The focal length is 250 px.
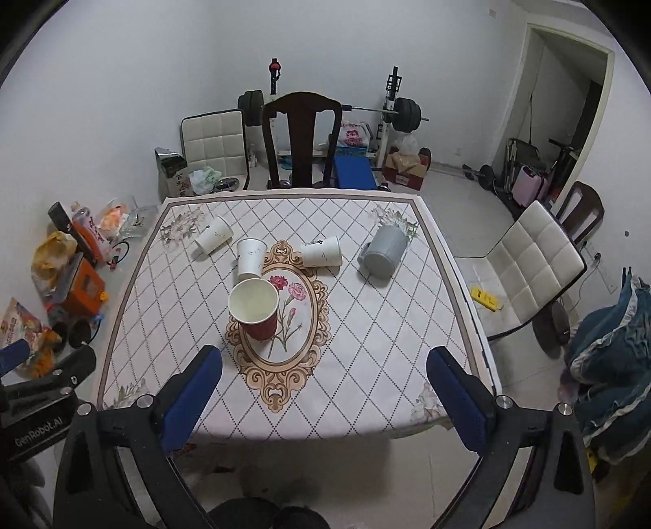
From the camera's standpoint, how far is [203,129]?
46.20 inches

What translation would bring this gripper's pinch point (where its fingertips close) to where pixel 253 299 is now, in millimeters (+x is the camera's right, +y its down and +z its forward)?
(-122, 3, 292)

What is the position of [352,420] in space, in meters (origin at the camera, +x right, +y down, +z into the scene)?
(0.052, 0.256, 0.391)

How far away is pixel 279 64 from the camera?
154.4 cm

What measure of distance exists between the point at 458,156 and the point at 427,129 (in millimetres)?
576

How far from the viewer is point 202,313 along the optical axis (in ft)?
1.646

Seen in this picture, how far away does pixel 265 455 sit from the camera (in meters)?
0.886

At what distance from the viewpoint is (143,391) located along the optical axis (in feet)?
1.241

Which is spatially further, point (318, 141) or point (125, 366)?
point (318, 141)

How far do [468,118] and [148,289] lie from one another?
3.049m

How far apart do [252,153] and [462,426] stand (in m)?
2.598

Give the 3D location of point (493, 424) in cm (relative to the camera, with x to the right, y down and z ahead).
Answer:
(5.6, 4.8, 5.7)

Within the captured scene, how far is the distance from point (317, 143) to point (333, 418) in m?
2.374

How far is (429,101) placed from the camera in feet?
6.156

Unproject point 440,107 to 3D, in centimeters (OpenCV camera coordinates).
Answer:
(119.3, -172.2, 191.6)

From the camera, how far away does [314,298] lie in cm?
54.4

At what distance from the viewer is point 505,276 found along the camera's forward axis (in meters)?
0.945

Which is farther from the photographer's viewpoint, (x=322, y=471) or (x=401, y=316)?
(x=322, y=471)

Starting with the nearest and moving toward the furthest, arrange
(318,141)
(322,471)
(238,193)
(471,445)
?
(471,445), (238,193), (322,471), (318,141)

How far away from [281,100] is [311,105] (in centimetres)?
16.0

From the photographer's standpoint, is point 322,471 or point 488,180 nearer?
point 322,471

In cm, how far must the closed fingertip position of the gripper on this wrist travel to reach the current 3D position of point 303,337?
37.0

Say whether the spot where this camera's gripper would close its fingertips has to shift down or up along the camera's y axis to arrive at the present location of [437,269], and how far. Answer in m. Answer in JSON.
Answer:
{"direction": "up", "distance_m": 0.054}

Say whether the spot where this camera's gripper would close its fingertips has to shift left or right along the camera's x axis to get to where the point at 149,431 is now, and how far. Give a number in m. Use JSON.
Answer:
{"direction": "left", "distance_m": 0.055}

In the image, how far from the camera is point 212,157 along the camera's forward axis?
1294mm

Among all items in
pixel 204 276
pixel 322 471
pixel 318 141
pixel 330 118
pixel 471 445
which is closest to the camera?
pixel 471 445

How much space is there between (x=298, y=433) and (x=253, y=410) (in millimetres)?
91
